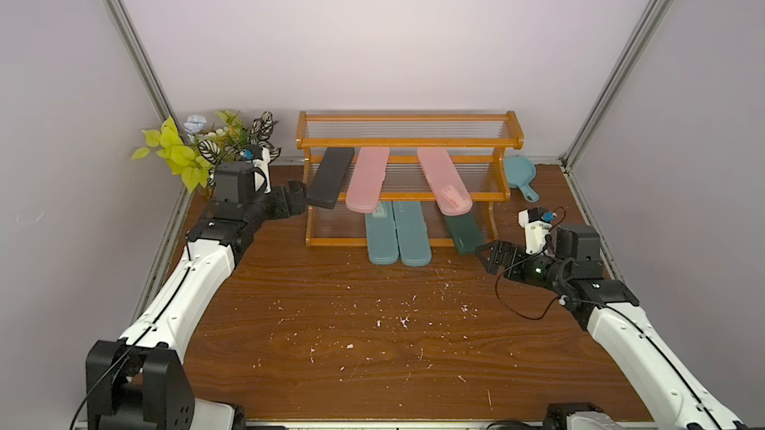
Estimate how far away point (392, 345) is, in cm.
87.9
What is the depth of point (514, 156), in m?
1.26
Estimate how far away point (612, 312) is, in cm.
54.4
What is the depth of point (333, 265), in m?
1.00
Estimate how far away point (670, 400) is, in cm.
43.7
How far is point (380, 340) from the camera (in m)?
0.88
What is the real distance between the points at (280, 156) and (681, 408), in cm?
81.4
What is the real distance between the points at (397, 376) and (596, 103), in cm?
88.3
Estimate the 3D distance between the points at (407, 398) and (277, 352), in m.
0.29
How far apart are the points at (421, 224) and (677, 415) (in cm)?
66.6
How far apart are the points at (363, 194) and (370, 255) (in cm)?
15.7
